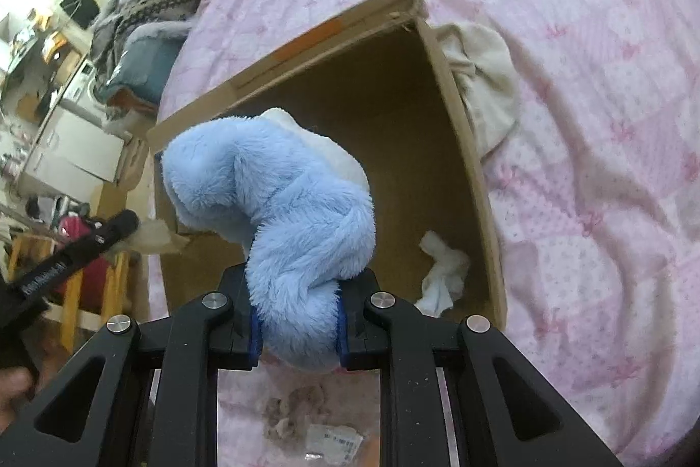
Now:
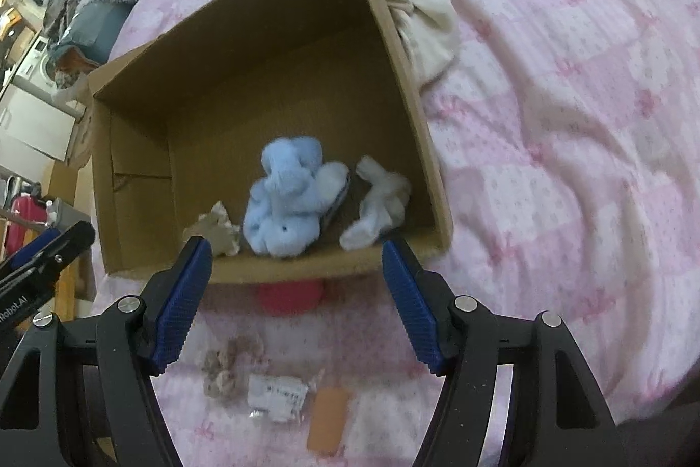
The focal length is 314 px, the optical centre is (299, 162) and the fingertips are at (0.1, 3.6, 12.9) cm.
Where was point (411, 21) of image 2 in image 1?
[474, 85]
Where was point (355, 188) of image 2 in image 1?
[419, 264]
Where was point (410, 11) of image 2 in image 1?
[473, 74]
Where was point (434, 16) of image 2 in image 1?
[496, 77]
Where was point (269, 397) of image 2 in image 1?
[325, 444]
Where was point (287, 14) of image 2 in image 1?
[354, 86]
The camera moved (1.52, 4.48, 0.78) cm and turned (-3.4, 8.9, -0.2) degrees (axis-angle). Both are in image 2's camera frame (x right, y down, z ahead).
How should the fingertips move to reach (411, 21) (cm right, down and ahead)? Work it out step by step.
Match in image 1: (474, 85)
Lens distortion: too large to triangulate
Depth ≈ 25.0 cm
Right of the camera ≈ 10.2 cm
Down from the camera ≈ -12.8 cm
From the fingertips = (right, down, depth) − fingertips = (10.2, -12.8, 25.0) − (0.1, 3.6, 12.9) = (10.1, -16.4, 12.1) cm
If I closed now, would that point be between the fingertips? no
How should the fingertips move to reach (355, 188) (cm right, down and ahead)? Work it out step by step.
Match in image 1: (419, 264)
Lens distortion: too large to triangulate
Depth ≈ 24.0 cm
Right of the camera = (x − centre x) × depth ÷ focal length = (355 − 299) × 24.0 ÷ 314 = 4.3 cm
Down from the camera = (y − centre y) × depth ÷ focal length = (188 − 162) × 24.0 ÷ 314 = 2.0 cm
From the fingertips = (right, down, depth) − fingertips = (4.3, 2.0, 24.0) − (0.1, 3.6, 12.9) = (4.2, -1.6, 11.1) cm
If I closed now, would that point be between the fingertips? no
